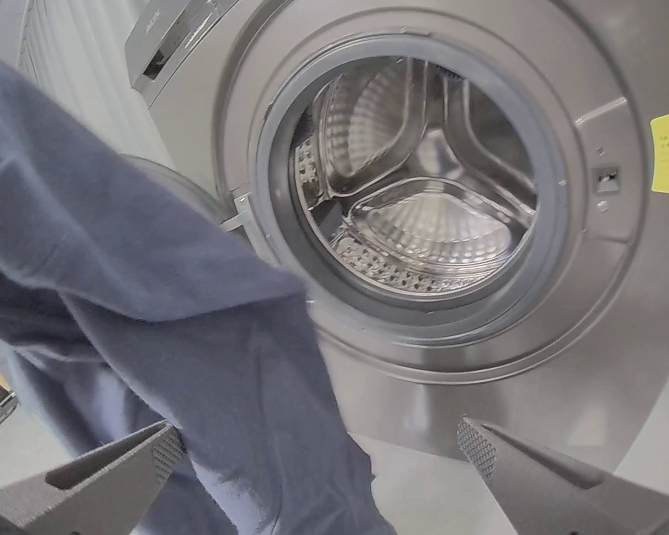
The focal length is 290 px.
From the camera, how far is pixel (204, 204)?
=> 34.3cm
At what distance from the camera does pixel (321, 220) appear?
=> 54.2cm
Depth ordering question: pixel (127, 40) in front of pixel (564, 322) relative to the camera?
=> no
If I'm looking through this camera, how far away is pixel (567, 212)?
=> 19.0cm
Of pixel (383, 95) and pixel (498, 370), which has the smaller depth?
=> pixel (498, 370)
